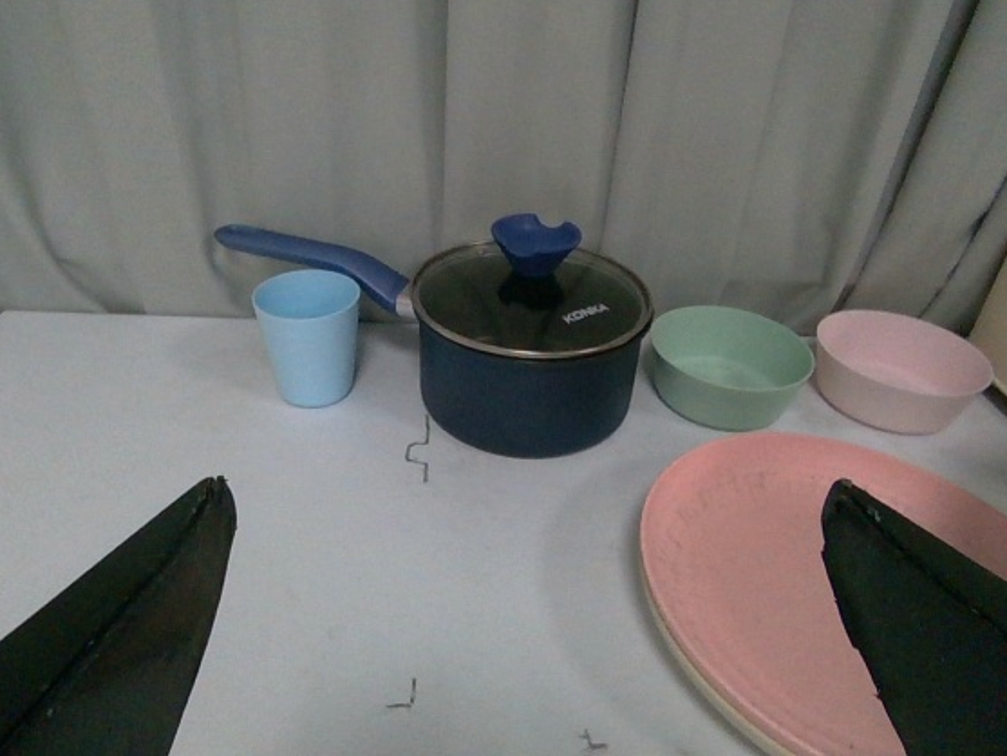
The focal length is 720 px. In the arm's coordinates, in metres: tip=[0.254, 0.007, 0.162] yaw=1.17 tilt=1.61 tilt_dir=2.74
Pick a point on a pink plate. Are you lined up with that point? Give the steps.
Pink plate: at (731, 519)
Where the gripper would land if lowered straight down: below the picture
Error right in the picture ≈ 0.174 m
Error up in the picture ≈ 0.254 m
Picture right, in the arm's axes = (cos(yaw), sin(yaw)) = (cos(1.17), sin(1.17)) = (0.390, 0.921)
Picture up, in the arm's axes = (-sin(yaw), cos(yaw)) = (-0.921, 0.390)
Move = error right × picture right + error up × picture up = 0.174 × (0.390, 0.921) + 0.254 × (-0.921, 0.390) = (-0.166, 0.259) m
New position = tip + move = (0.254, 0.007) + (-0.166, 0.259) = (0.088, 0.266) m
Length of the move = √((-0.166)² + 0.259²) = 0.308 m
Lined up (within 0.02 m)? 0.308 ≥ 0.02, so no
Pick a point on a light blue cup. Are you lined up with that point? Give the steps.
Light blue cup: at (310, 375)
Where the gripper would land if lowered straight down: below the picture
Error right in the picture ≈ -0.098 m
Error up in the picture ≈ 0.370 m
Picture right, in the arm's axes = (cos(yaw), sin(yaw)) = (cos(1.17), sin(1.17)) = (0.390, 0.921)
Picture up, in the arm's axes = (-sin(yaw), cos(yaw)) = (-0.921, 0.390)
Move = error right × picture right + error up × picture up = -0.098 × (0.390, 0.921) + 0.370 × (-0.921, 0.390) = (-0.379, 0.054) m
New position = tip + move = (0.254, 0.007) + (-0.379, 0.054) = (-0.125, 0.061) m
Length of the move = √((-0.379)² + 0.054²) = 0.383 m
Lined up (within 0.02 m)? 0.383 ≥ 0.02, so no
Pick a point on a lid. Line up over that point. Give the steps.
Lid: at (579, 311)
Where the gripper would land if lowered straight down: below the picture
Error right in the picture ≈ 0.086 m
Error up in the picture ≈ 0.351 m
Picture right, in the arm's axes = (cos(yaw), sin(yaw)) = (cos(1.17), sin(1.17)) = (0.390, 0.921)
Picture up, in the arm's axes = (-sin(yaw), cos(yaw)) = (-0.921, 0.390)
Move = error right × picture right + error up × picture up = 0.086 × (0.390, 0.921) + 0.351 × (-0.921, 0.390) = (-0.290, 0.216) m
New position = tip + move = (0.254, 0.007) + (-0.290, 0.216) = (-0.036, 0.223) m
Length of the move = √((-0.290)² + 0.216²) = 0.362 m
Already lined up (within 0.02 m)? 0.362 ≥ 0.02, so no
